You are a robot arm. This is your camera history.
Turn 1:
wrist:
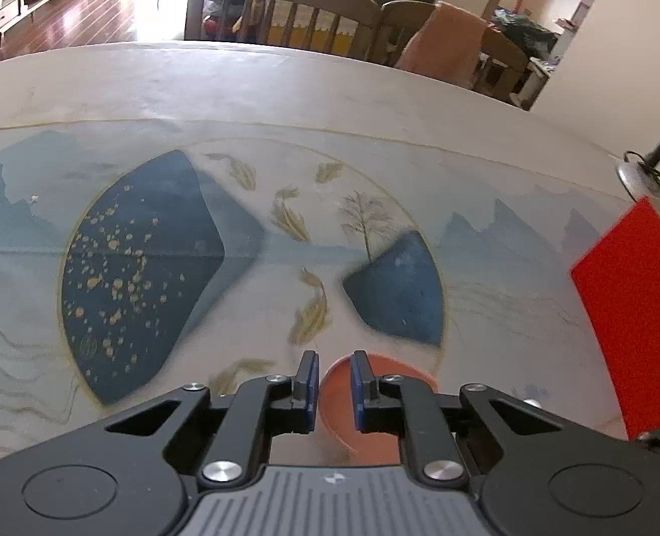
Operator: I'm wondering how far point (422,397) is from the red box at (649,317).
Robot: approx 0.251 m
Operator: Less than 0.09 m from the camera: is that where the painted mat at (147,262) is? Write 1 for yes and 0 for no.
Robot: 0
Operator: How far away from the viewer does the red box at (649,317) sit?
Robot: Roughly 0.213 m from the viewpoint.
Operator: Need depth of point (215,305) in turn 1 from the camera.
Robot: I'd estimate 0.201 m.
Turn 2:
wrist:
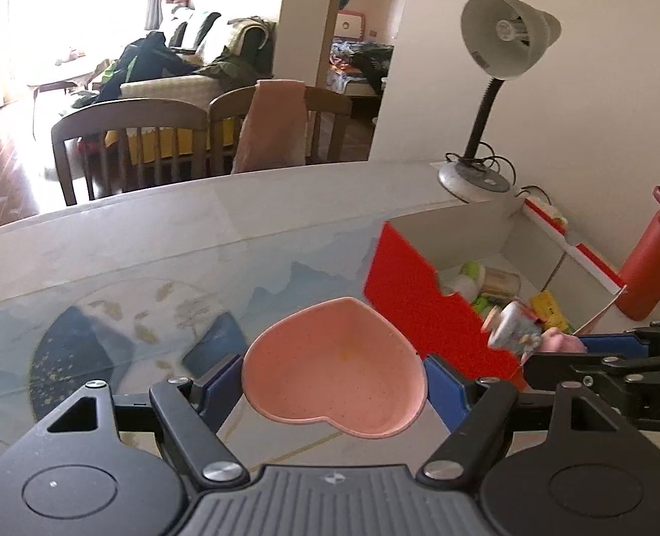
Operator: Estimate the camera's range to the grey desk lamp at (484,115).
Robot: The grey desk lamp at (484,115) sits about 0.677 m away.
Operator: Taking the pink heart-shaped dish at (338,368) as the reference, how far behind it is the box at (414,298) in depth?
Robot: The box at (414,298) is 0.224 m farther back.
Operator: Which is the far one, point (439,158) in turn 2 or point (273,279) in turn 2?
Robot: Point (439,158) in turn 2 lies farther out.
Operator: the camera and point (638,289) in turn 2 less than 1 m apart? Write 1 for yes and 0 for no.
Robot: 1
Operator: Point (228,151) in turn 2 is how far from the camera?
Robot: Point (228,151) in turn 2 sits about 1.076 m away.
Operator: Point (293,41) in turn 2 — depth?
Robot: Roughly 1.841 m from the viewpoint.
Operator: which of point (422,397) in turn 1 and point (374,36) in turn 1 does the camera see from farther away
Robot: Point (374,36) in turn 1 lies farther out.
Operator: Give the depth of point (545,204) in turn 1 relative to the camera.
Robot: Somewhere near 0.361 m.
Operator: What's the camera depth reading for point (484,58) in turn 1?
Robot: Roughly 0.887 m from the viewpoint.
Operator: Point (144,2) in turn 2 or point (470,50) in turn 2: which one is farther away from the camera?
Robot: Point (144,2) in turn 2, it's more distant.
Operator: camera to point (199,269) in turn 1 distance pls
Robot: Point (199,269) in turn 1 sits about 0.212 m away.
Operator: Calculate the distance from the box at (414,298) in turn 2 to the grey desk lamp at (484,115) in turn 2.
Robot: They're about 0.509 m apart.
